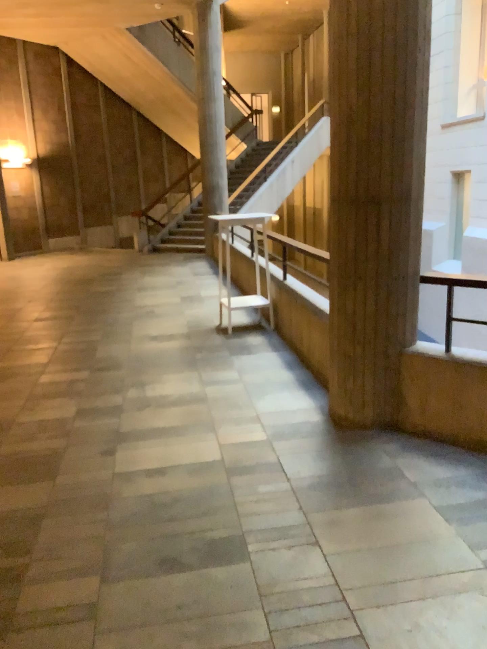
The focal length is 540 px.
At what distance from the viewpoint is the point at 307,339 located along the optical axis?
4336 millimetres

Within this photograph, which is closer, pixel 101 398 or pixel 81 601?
pixel 81 601

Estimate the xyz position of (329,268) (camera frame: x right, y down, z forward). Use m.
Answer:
(0.54, -0.30, 3.34)

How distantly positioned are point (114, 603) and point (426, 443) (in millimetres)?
1943

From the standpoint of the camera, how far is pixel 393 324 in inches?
126

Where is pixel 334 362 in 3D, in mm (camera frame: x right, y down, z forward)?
(582, 285, 3432)

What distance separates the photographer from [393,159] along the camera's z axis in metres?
2.97

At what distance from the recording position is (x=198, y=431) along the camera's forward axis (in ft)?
11.3

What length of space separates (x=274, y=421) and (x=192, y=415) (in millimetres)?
551

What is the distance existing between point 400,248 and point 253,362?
1949mm

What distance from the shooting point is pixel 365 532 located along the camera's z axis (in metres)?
2.39

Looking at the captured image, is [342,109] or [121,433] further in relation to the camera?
[121,433]

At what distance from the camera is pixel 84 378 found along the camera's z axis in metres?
4.45

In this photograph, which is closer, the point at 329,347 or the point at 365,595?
the point at 365,595

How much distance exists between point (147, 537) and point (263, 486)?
656 mm

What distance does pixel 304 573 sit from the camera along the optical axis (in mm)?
2146

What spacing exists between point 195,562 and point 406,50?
2.67 meters

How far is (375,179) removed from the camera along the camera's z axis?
9.78ft

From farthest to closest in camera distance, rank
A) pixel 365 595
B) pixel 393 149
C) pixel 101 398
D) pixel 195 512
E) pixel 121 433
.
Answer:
pixel 101 398, pixel 121 433, pixel 393 149, pixel 195 512, pixel 365 595

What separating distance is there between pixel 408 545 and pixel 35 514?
5.62 feet

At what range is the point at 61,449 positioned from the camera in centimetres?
326

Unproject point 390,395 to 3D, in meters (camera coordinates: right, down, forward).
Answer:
(0.90, 0.48, 3.31)

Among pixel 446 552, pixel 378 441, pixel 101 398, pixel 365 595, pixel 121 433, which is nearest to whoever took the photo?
pixel 365 595
